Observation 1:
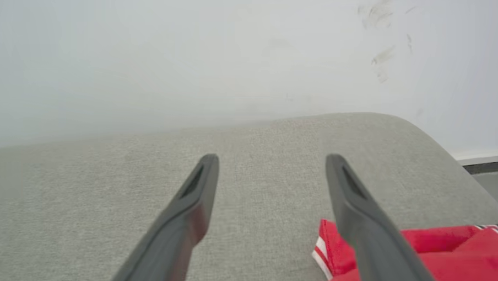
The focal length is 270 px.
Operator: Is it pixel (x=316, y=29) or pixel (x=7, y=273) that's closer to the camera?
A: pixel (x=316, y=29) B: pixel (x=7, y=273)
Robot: B: pixel (x=7, y=273)
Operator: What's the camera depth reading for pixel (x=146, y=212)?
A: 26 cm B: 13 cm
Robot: A: 26 cm
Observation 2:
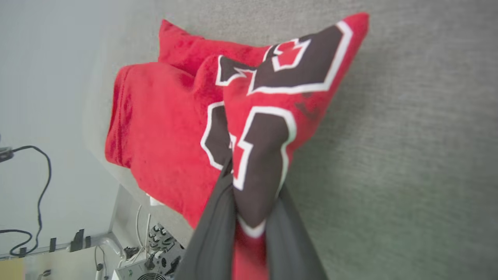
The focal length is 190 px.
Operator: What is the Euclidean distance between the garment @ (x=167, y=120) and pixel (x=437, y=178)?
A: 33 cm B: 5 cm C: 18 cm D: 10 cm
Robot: C: 18 cm
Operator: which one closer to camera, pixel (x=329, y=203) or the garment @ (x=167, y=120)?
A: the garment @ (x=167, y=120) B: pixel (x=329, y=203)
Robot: B: pixel (x=329, y=203)
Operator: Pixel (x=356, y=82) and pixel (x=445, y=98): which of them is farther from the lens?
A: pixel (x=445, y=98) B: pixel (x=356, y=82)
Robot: B: pixel (x=356, y=82)
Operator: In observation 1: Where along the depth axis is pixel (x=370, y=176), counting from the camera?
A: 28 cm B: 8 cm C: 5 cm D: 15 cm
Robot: A: 28 cm
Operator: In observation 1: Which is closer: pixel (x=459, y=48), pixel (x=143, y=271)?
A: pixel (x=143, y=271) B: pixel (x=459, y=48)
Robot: A: pixel (x=143, y=271)
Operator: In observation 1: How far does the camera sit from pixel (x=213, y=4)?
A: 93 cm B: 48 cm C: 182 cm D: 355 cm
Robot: B: 48 cm
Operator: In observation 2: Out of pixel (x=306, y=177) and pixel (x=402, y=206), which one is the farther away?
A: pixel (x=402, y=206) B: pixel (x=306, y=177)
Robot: B: pixel (x=306, y=177)
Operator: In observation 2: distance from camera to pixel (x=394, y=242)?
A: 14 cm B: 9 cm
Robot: B: 9 cm
